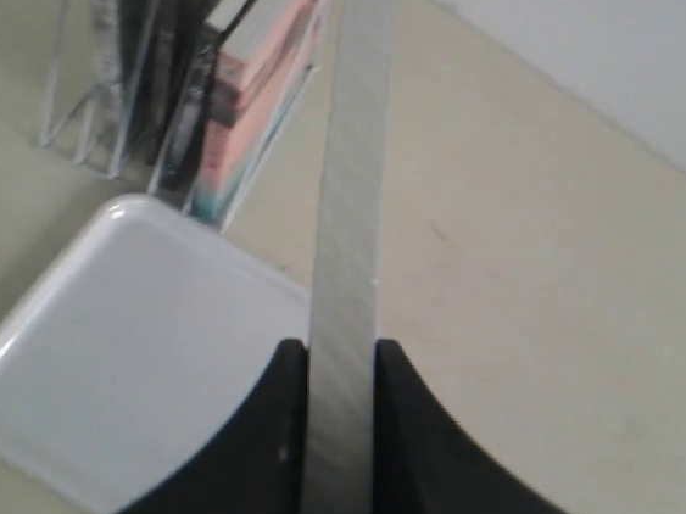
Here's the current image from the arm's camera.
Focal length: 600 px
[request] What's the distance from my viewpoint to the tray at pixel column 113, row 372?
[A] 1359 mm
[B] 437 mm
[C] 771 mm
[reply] [B] 437 mm
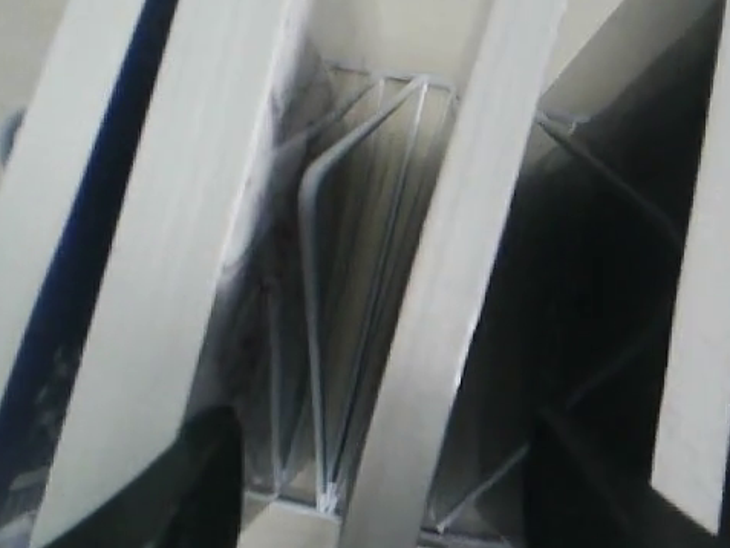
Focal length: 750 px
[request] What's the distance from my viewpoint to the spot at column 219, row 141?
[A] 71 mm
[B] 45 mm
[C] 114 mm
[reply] [C] 114 mm
